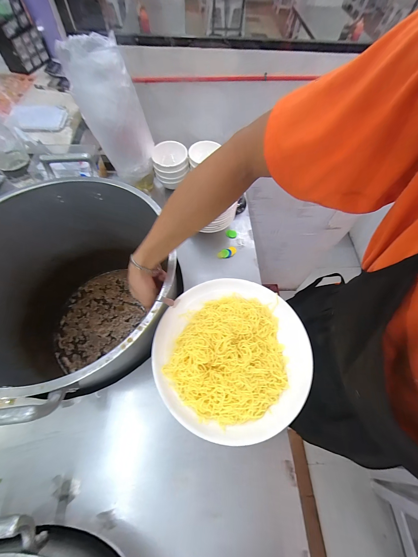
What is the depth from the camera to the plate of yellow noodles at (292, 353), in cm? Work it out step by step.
Opposite edges: (231, 278), (231, 447)
True span across the line of sight ≈ 32.0 cm
Span in pixels = 447 - 278 = 169 px
Focal length ≈ 230 px
Distance from the camera = focal length × true span / span in pixels = 230 × 32.0 / 169 = 43.6 cm
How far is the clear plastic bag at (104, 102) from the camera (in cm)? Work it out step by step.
Opposite edges: (81, 34), (143, 189)
True span across the line of sight ≈ 38.9 cm
Span in pixels = √((143 - 81)² + (189 - 34)²) = 167 px
Distance from the camera = focal length × true span / span in pixels = 230 × 38.9 / 167 = 53.6 cm
